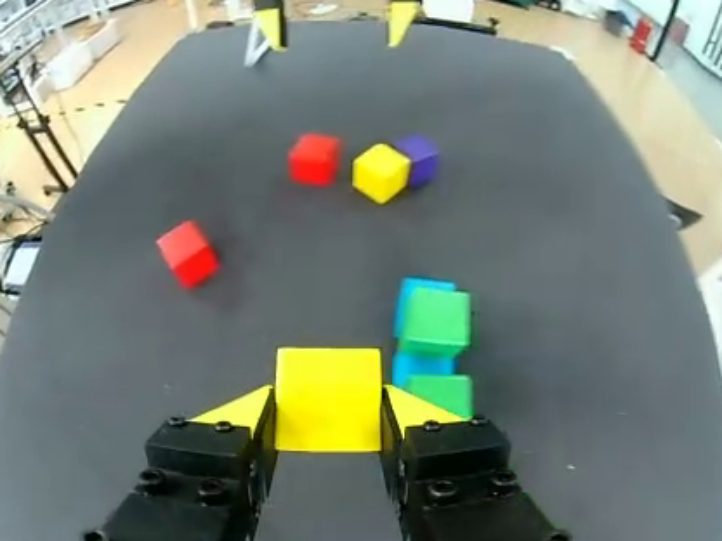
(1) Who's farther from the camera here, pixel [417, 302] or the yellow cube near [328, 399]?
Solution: That's pixel [417, 302].
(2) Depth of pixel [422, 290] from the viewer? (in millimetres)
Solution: Close to 188 mm.
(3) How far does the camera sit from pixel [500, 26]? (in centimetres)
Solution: The depth is 242.6 cm.
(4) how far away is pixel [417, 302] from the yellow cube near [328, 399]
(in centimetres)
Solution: 9.4 cm
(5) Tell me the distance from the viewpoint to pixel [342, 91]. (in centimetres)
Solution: Roughly 37.8 cm from the viewpoint.
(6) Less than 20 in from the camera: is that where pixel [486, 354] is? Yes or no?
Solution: Yes
